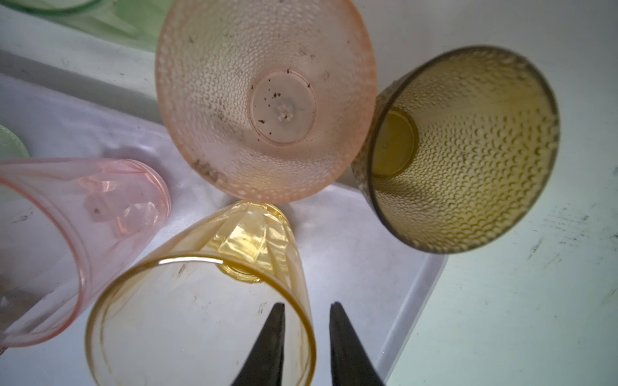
Operator: The short amber-brown tumbler seen at <426, 180> would end up on which side, left or right, if the picture were turned through 360°?
Robot: Right.
Operator: Which way should the gripper move sideways to bump into the short amber-brown tumbler seen at <426, 180>, left or right, from the camera's view?
Robot: Right.
